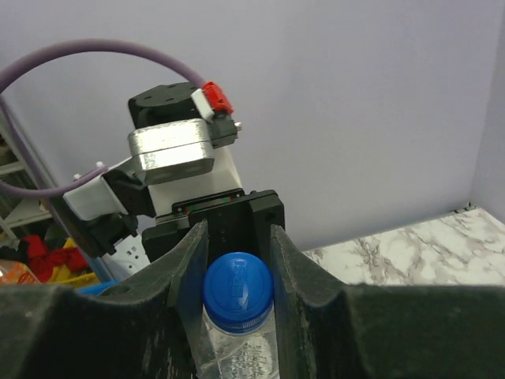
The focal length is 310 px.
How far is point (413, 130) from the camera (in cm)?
76.1
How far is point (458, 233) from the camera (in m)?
0.799
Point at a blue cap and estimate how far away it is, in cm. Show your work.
Position in the image: (237, 282)
Endpoints: (238, 252), (238, 333)
Size in the image = 333 - 252 = 81 px
Physical size ≈ 3.0 cm
Depth = focal length × physical size / size in the image = 310 × 3.0 / 81 = 11.5 cm
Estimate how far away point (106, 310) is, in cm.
4.8
